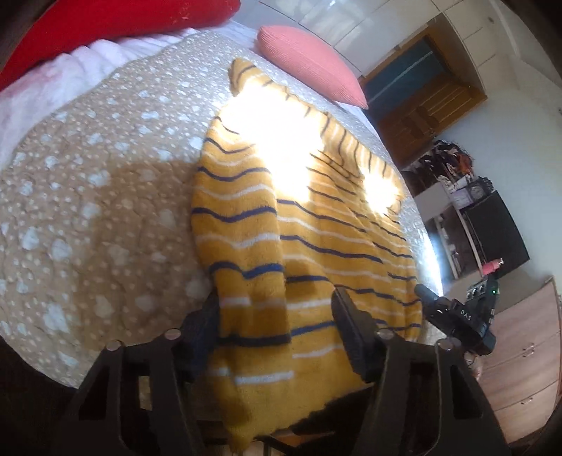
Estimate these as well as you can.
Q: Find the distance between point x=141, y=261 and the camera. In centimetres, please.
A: 10.3
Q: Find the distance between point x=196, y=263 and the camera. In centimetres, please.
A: 12.5
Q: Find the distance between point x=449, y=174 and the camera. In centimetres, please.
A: 165.8
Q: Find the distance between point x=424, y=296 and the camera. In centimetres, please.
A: 27.0
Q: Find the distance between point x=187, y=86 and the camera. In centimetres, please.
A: 21.0
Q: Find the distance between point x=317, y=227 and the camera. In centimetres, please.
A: 21.7
